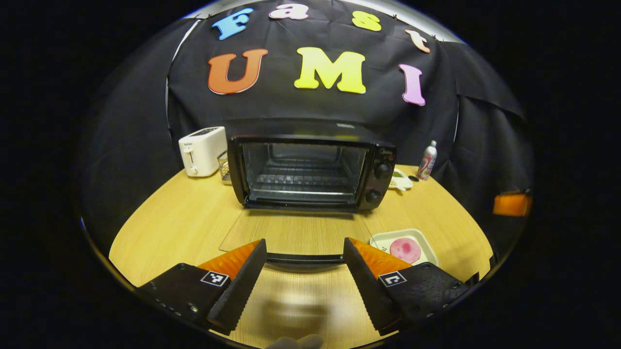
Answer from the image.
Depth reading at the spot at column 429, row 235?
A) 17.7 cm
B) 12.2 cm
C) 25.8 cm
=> C) 25.8 cm
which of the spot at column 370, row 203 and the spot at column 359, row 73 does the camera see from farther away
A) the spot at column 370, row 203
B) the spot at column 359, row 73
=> B) the spot at column 359, row 73
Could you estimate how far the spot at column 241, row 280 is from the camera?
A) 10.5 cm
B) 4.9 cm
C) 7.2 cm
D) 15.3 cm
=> C) 7.2 cm
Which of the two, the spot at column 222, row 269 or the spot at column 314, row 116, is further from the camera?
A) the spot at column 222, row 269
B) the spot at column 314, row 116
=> B) the spot at column 314, row 116
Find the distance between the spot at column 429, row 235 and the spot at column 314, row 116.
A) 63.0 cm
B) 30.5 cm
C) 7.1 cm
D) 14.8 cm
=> A) 63.0 cm
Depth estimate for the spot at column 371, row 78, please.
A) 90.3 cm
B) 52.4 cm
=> B) 52.4 cm
